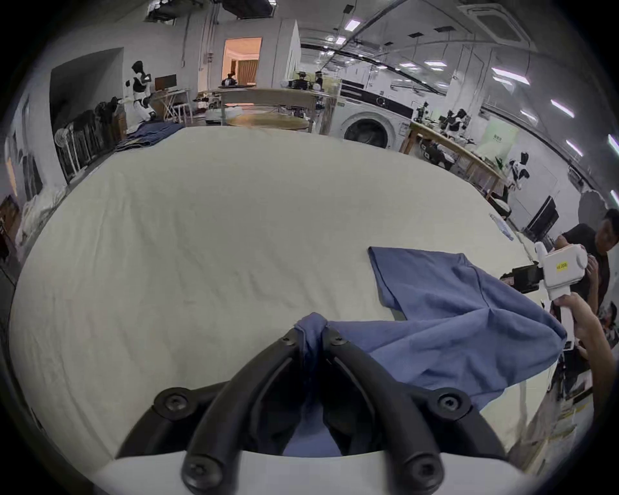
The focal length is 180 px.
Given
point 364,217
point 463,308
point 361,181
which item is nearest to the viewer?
point 463,308

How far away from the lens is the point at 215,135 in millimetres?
539

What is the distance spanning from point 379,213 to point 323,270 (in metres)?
0.193

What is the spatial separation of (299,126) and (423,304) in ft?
5.085

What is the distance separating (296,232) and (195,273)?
14.8 centimetres

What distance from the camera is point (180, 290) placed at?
17.2cm

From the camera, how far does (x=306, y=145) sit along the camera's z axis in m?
0.557

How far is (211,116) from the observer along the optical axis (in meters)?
2.475

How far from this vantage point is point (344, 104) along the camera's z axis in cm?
96.5

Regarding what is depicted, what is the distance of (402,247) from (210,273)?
0.964 ft

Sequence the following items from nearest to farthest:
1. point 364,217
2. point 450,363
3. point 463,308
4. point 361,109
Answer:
point 450,363, point 463,308, point 364,217, point 361,109

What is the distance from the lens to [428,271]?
24.3cm

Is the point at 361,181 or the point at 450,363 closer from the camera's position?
the point at 450,363

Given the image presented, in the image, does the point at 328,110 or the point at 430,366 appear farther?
the point at 328,110

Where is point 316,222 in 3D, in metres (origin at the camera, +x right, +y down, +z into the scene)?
(0.010, -0.040, 0.288)

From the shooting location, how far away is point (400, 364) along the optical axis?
0.119 m

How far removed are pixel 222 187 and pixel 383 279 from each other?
320mm

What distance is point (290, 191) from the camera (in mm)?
336

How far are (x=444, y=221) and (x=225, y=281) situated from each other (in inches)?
19.77

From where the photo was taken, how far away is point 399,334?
0.136 metres

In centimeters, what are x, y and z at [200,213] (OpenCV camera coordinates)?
(-17.5, -5.6, 25.7)

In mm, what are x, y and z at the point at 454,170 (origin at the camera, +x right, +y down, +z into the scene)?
(3493, -1877, 3266)
